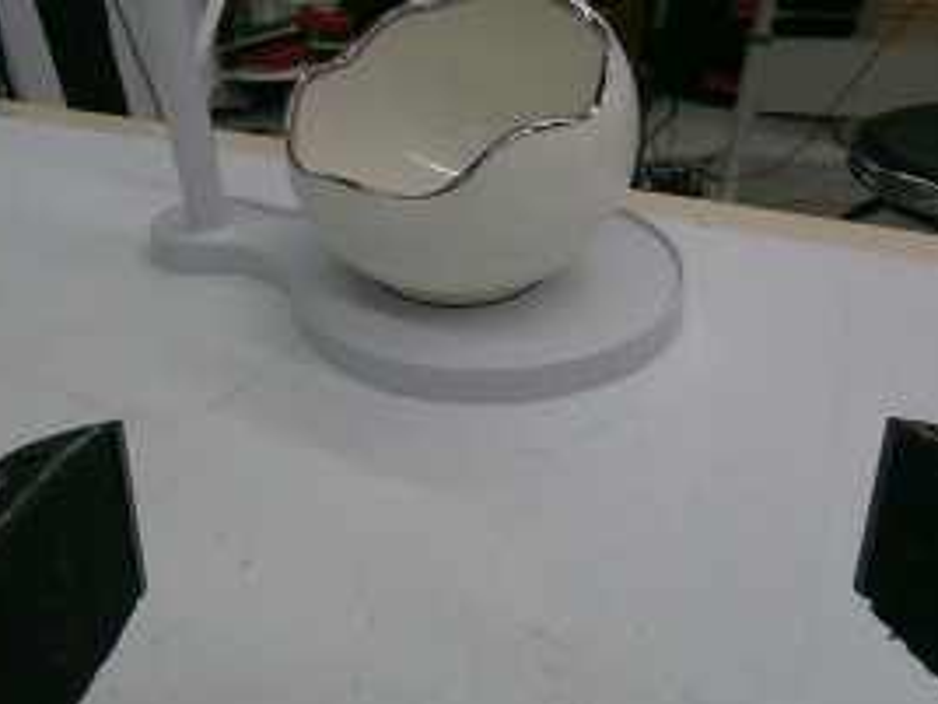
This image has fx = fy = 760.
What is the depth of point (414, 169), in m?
0.324
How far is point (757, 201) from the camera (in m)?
1.917
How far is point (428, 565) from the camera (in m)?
0.216
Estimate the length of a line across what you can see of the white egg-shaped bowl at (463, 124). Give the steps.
True span ≈ 12.6 cm
Opposite edges: (288, 152), (635, 152)
Apparent span = 635 - 288 = 347 px
